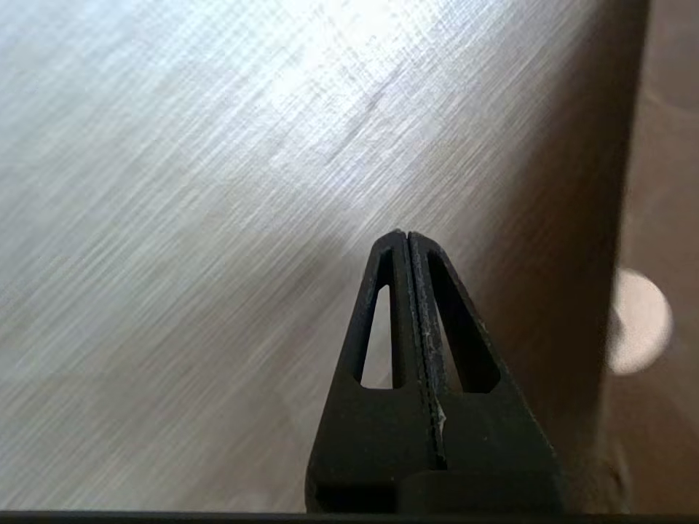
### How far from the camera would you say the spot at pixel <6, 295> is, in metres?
0.118 metres.

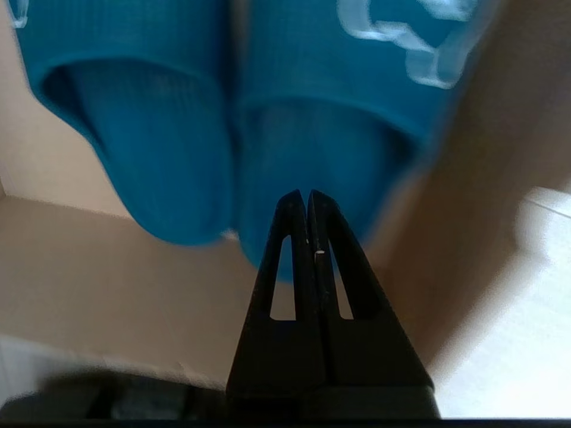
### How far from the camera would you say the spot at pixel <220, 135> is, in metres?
0.220 metres.

